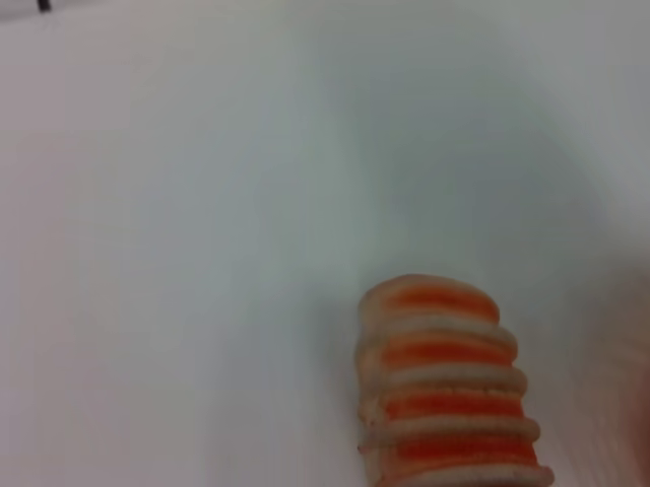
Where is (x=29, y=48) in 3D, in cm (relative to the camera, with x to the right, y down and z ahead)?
(-13.3, -9.2, 28.8)

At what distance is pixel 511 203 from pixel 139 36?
0.642 feet

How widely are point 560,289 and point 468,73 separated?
122mm

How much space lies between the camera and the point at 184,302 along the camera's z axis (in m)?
0.25

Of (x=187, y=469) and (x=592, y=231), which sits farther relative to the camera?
(x=592, y=231)

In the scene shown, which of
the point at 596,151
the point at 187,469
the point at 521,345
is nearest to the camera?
the point at 187,469

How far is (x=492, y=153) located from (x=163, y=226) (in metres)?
0.16

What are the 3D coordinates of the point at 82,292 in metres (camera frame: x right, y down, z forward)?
(-0.093, 0.018, 0.247)

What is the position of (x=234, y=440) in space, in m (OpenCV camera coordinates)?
(-0.032, 0.073, 0.233)

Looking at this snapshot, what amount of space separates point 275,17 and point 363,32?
4.6 cm

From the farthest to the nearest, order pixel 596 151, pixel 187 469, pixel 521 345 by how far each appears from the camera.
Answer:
pixel 596 151 > pixel 521 345 > pixel 187 469

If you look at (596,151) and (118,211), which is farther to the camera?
(596,151)

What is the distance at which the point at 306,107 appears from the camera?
0.30 m

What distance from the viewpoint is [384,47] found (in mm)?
321

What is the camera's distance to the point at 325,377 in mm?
248

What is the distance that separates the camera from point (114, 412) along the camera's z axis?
231mm

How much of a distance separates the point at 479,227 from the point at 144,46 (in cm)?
18.1

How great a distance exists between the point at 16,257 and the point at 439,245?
7.01 inches

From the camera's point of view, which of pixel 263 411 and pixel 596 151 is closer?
pixel 263 411

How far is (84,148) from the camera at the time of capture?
27.2 centimetres

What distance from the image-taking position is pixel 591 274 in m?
0.29

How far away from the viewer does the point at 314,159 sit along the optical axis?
0.29 meters

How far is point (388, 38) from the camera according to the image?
32.4 centimetres
